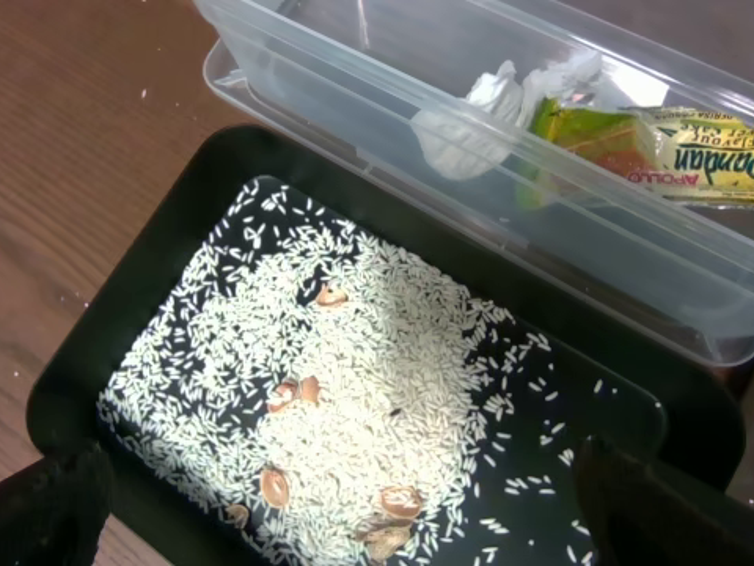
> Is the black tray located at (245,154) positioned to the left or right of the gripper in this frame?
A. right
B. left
B
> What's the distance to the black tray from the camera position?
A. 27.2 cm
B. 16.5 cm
A
